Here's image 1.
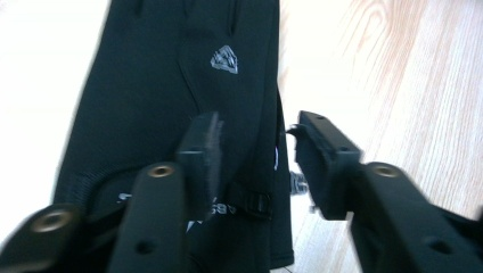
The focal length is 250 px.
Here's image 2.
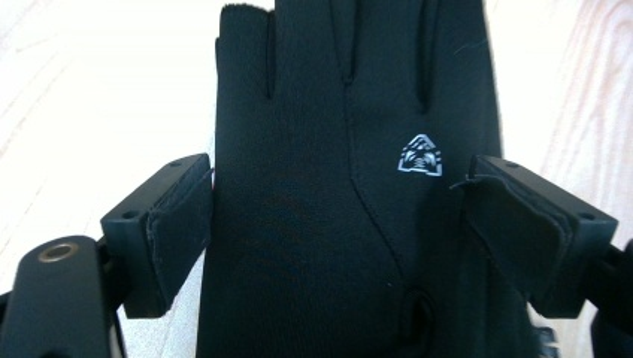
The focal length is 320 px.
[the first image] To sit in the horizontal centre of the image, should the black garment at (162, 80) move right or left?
Right
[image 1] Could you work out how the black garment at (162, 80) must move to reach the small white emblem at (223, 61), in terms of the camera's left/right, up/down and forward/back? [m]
Right 0.04 m; up 0.01 m; forward 0.01 m
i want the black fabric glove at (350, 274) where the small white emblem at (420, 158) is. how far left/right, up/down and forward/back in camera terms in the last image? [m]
Right 0.03 m; up 0.04 m; forward 0.01 m
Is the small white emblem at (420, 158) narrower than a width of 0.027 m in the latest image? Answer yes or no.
Yes
